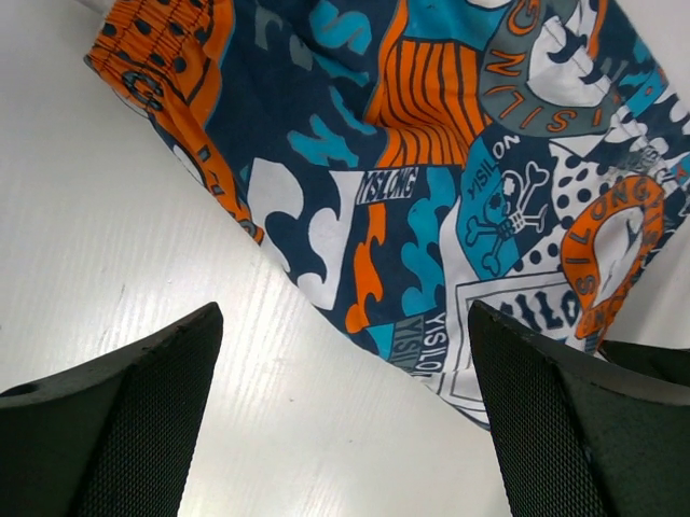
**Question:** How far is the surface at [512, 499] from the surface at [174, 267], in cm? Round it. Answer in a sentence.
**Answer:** In the real scene, the surface at [512, 499] and the surface at [174, 267] are separated by 20 cm, point to point.

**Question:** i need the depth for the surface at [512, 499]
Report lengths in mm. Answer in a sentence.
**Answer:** The camera sees the surface at [512, 499] at a depth of 112 mm.

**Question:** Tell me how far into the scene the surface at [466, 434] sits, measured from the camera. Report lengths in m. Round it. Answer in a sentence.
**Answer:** The camera is separated from the surface at [466, 434] by 0.39 m.

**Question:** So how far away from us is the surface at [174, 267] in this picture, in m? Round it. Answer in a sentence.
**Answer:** Looking through the camera, the surface at [174, 267] is about 0.24 m away.

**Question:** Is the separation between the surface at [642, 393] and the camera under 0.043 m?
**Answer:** no

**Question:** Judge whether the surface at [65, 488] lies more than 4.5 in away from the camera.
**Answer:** no

